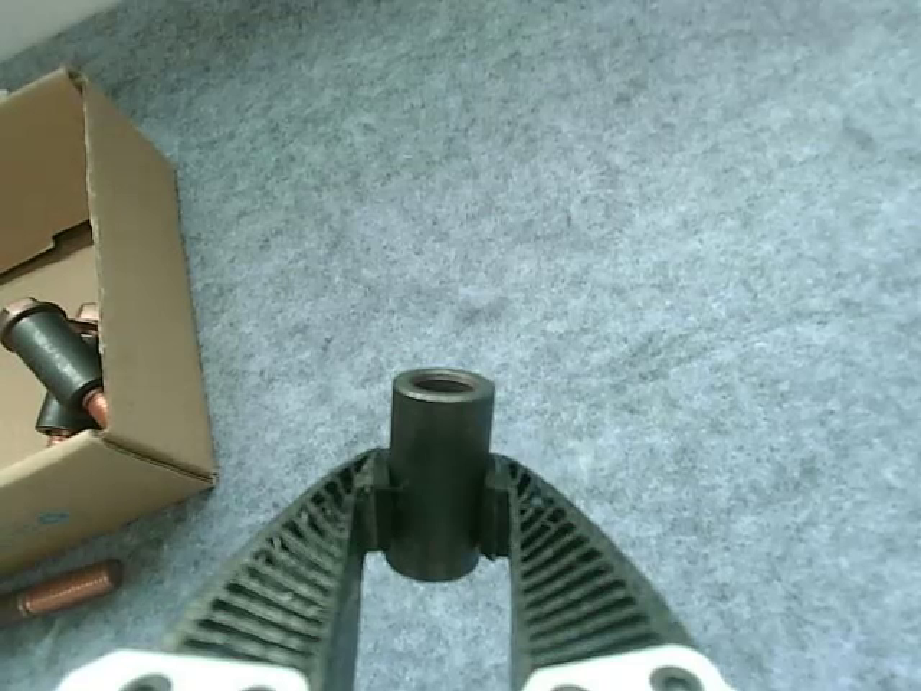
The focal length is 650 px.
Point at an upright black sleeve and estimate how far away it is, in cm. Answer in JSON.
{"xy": [439, 448], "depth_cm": 11.2}
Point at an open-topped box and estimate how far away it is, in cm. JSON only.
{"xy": [131, 288], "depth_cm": 20.5}
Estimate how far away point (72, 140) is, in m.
0.243
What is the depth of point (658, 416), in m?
0.178
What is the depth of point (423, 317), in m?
0.212
